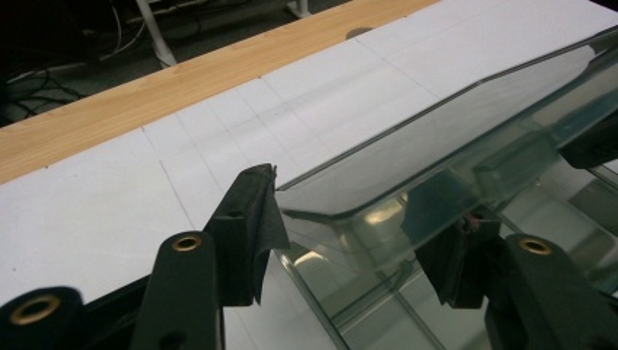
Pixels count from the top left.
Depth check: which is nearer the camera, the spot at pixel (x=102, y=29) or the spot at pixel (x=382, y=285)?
The spot at pixel (x=382, y=285).
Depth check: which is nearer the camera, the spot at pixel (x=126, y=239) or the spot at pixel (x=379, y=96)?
The spot at pixel (x=126, y=239).
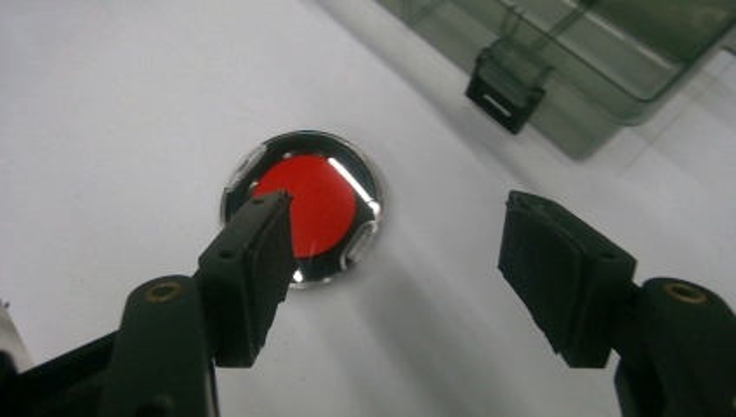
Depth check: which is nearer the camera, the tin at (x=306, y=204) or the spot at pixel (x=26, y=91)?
The tin at (x=306, y=204).
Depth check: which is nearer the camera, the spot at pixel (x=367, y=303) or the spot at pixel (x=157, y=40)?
The spot at pixel (x=367, y=303).
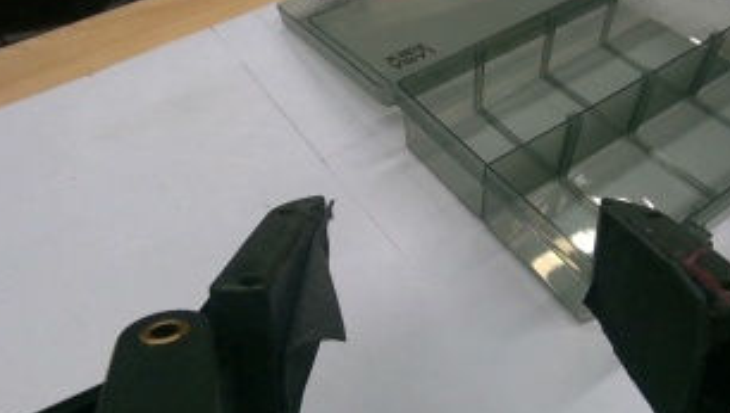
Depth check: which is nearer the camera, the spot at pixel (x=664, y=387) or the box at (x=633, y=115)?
The spot at pixel (x=664, y=387).
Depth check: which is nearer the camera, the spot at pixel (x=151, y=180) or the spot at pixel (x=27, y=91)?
The spot at pixel (x=151, y=180).
